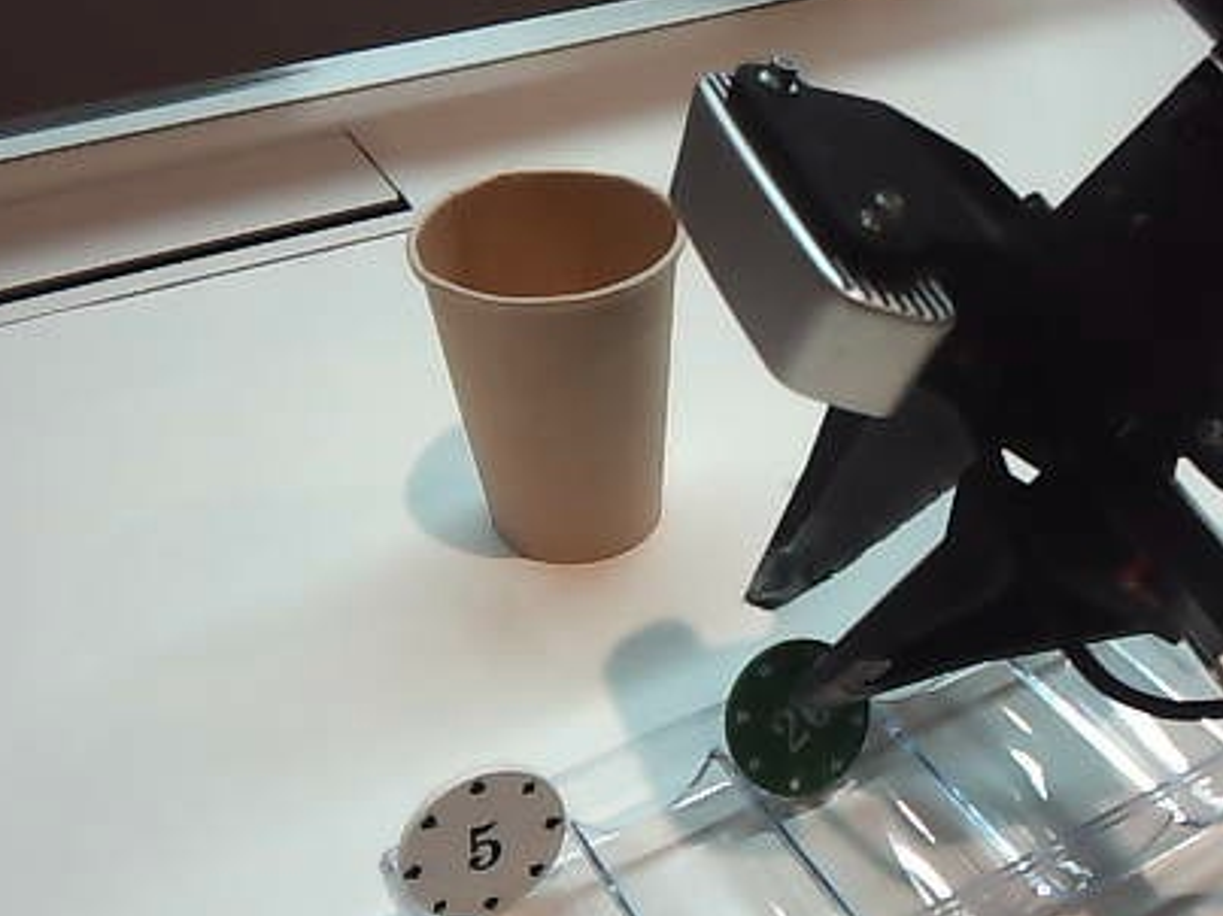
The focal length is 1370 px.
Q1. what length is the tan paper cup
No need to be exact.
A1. 11 centimetres.

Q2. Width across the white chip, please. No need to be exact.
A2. 4 centimetres.

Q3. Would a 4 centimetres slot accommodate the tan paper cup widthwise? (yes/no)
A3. No.

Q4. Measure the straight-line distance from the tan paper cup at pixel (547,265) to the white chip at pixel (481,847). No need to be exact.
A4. 19 centimetres.

